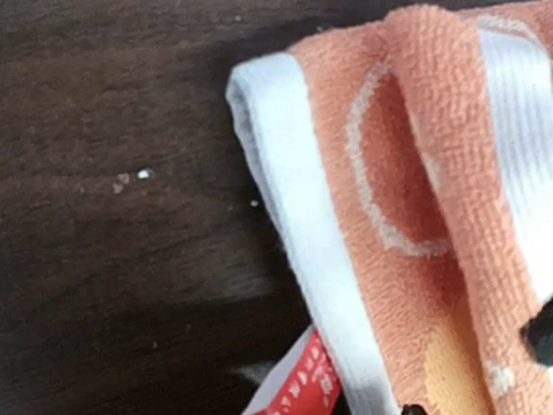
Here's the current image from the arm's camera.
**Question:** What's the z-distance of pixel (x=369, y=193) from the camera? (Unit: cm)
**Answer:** I'd say 8.8 centimeters.

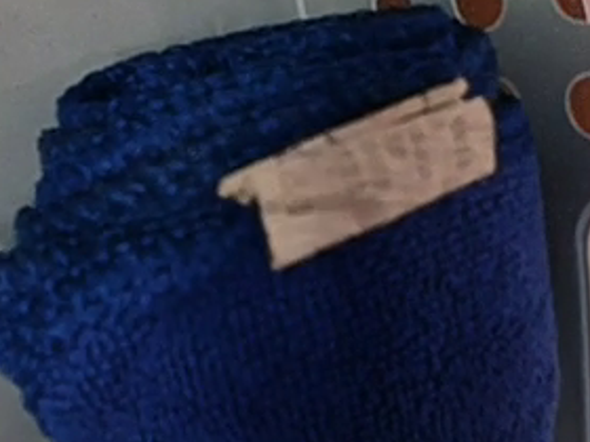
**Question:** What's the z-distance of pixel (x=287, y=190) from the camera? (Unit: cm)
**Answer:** I'd say 6.2 centimeters.

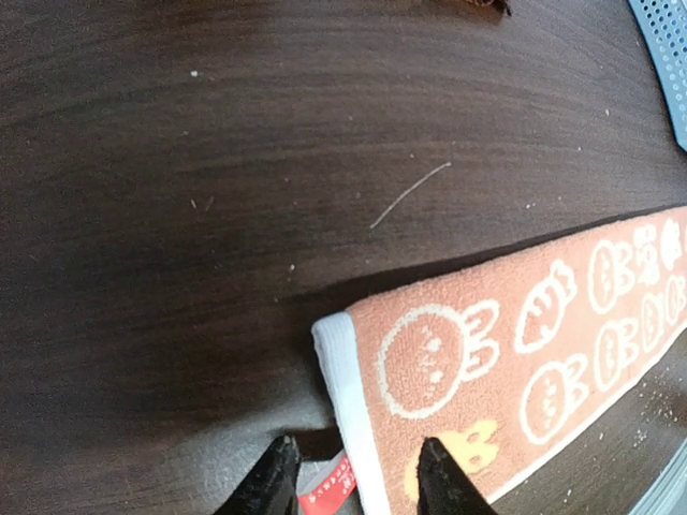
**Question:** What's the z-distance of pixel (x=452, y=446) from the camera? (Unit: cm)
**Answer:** I'd say 15.4 centimeters.

